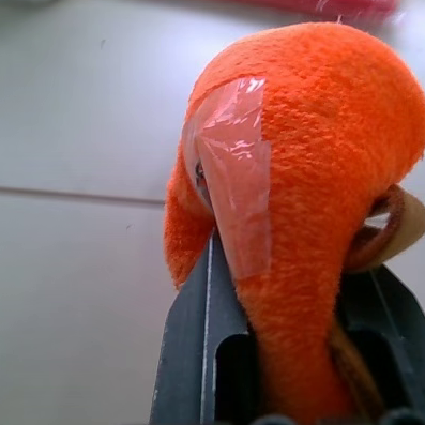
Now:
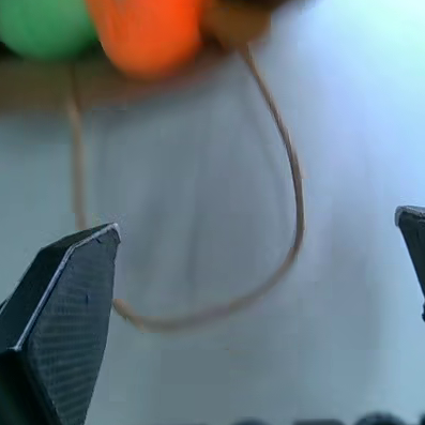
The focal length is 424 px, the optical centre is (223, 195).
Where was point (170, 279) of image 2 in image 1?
out of view
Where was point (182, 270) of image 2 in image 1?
out of view
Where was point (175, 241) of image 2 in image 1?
out of view
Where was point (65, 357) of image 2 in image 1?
on the gripper
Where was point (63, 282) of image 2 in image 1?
on the gripper
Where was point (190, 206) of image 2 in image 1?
out of view
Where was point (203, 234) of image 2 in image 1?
out of view
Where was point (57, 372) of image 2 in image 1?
on the gripper
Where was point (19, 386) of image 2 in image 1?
on the gripper
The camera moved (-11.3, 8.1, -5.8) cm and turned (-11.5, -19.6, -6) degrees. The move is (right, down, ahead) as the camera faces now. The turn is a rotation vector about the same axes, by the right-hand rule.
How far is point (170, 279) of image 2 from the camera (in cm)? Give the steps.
In image 1: out of view, so can't triangulate
Estimated depth ~ 15.1 cm
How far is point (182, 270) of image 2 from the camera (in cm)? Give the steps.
In image 1: out of view, so can't triangulate
Estimated depth ~ 15.3 cm
